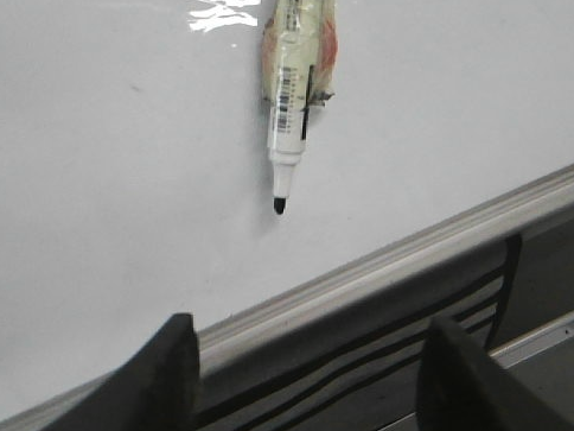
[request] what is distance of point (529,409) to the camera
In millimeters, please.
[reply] About 81 millimeters.
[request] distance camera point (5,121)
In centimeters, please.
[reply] It's about 21.5 centimeters away.
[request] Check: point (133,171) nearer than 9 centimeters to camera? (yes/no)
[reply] No
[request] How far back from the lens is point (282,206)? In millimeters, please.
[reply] 228 millimeters or so.
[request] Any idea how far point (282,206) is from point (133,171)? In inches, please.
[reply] Close to 2.3 inches.
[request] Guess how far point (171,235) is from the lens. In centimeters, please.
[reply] I'd say 24.0 centimeters.
